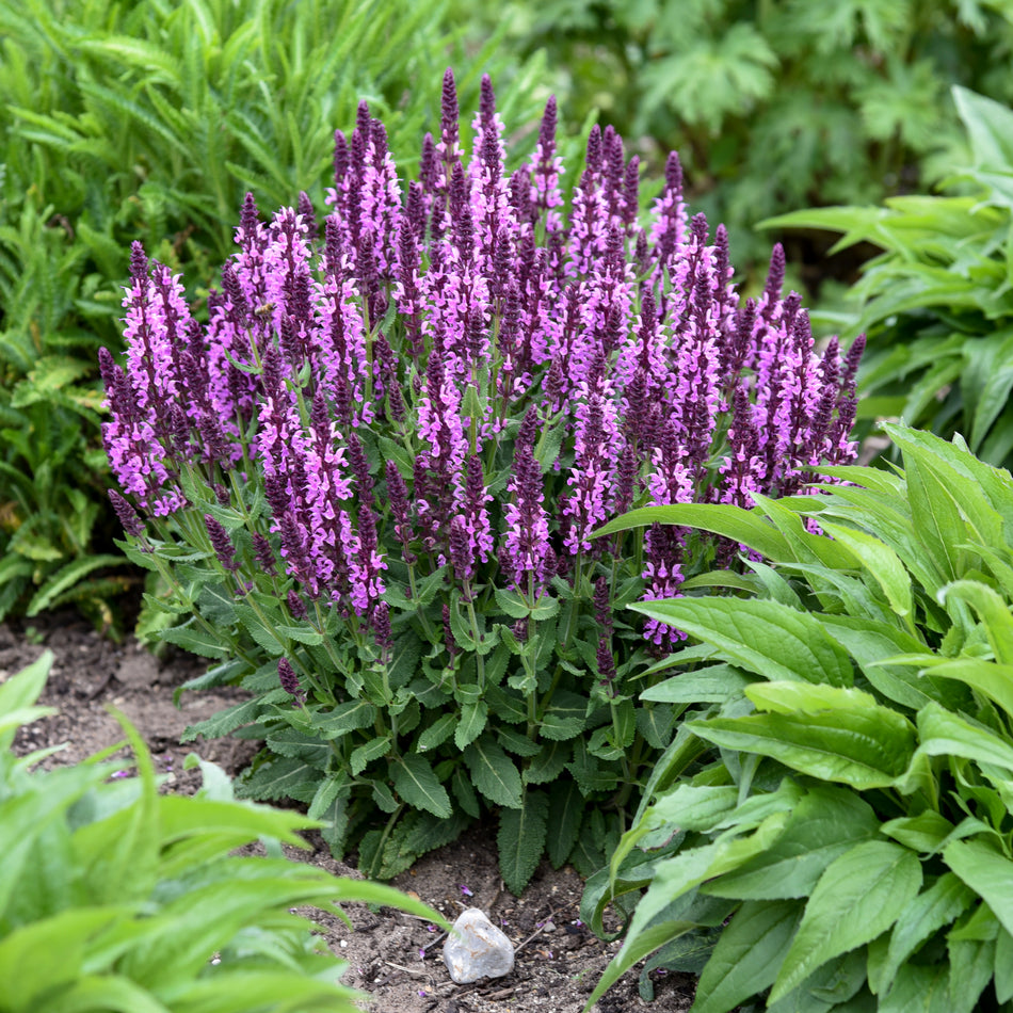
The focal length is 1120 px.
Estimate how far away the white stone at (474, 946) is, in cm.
269.5
